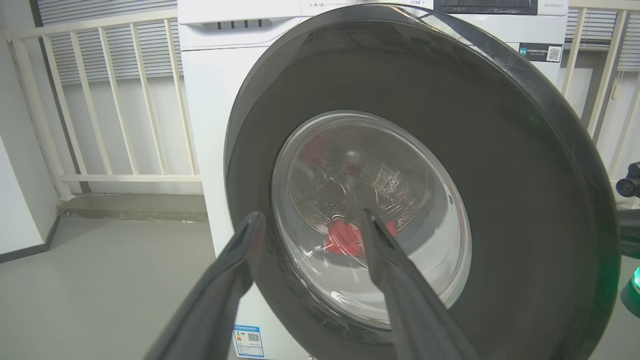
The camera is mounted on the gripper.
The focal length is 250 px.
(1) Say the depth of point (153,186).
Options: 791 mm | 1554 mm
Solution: 1554 mm
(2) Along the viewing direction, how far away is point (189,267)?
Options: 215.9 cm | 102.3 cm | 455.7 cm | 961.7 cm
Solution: 102.3 cm
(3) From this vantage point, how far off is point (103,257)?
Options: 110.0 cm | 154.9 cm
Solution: 110.0 cm
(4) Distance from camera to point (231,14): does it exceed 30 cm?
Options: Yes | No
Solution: Yes
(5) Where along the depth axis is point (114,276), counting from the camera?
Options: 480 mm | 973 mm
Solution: 973 mm
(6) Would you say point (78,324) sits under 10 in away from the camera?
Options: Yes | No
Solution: No
